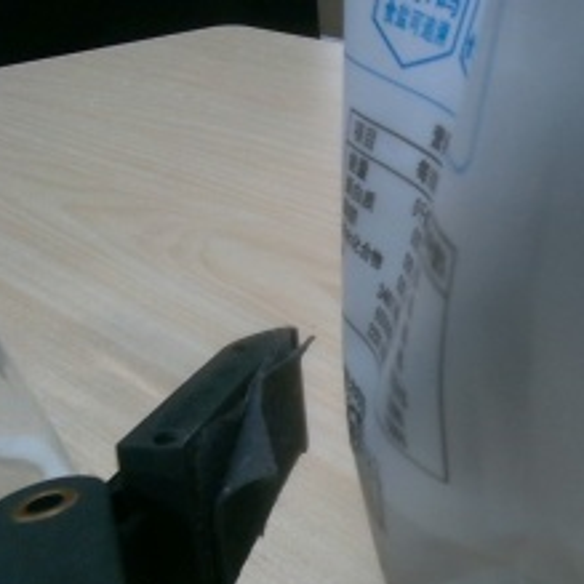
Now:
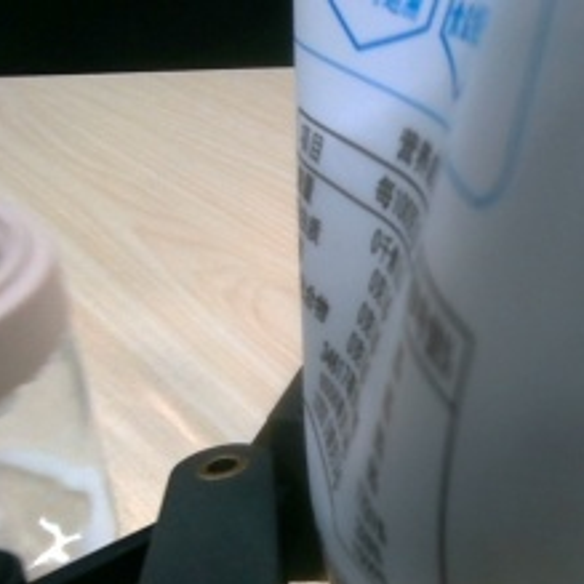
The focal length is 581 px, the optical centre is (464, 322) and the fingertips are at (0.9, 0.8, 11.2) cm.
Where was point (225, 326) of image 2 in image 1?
[173, 281]
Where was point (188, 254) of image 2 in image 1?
[124, 220]
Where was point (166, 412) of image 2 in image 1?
[122, 372]
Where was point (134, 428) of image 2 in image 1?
[89, 394]
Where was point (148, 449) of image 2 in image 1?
[106, 411]
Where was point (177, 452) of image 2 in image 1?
[138, 408]
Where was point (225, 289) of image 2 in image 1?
[169, 246]
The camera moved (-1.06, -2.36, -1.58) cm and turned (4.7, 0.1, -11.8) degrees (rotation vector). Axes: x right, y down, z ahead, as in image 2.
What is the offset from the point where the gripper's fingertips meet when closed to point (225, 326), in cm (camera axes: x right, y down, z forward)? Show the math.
In image 1: (173, 281)
Lens distortion: small
With the camera's turn undone = (173, 281) rotated by (-4.7, -0.1, 11.8) degrees = (183, 270)
Shift in y = 270 - 326 = -56 px
Pixels from centre = 270 - 322 = -52 px
Depth = (focal length * move down - pixels from centre * move ahead) / shift = (581 * (-2.36) - (-52) * (-1.58)) / (-56) = (-1371.16 - 82.16) / (-56) = -1453.32 / (-56) = 26.0 cm
Right of the camera = (x - centre x) * depth / focal length = (225 - 464) * 26.0 / 581 = -10.7 cm
Down from the camera = (y - centre y) * depth / focal length = (326 - 322) * 26.0 / 581 = 0.2 cm
From the fingertips = (right, down, depth) - fingertips = (-10.7, 0.2, 26.0) - (0.9, 0.8, 11.2) = (-11.6, -0.6, 14.8) cm
Is that point where the fingertips would close? no
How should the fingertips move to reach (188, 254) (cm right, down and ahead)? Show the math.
In image 1: (124, 220)
Lens distortion: small
With the camera's turn undone = (124, 220) rotated by (-4.7, -0.1, 11.8) degrees = (151, 202)
Shift in y = 202 - 254 = -52 px
Pixels from centre = 202 - 322 = -120 px
Depth = (focal length * move down - pixels from centre * move ahead) / shift = (581 * (-2.36) - (-120) * (-1.58)) / (-52) = (-1371.16 - 189.6) / (-52) = -1560.76 / (-52) = 30.0 cm
Right of the camera = (x - centre x) * depth / focal length = (188 - 464) * 30.0 / 581 = -14.3 cm
Down from the camera = (y - centre y) * depth / focal length = (254 - 322) * 30.0 / 581 = -3.5 cm
From the fingertips = (right, down, depth) - fingertips = (-14.3, -3.5, 30.0) - (0.9, 0.8, 11.2) = (-15.2, -4.3, 18.8) cm
Is that point where the fingertips would close? no
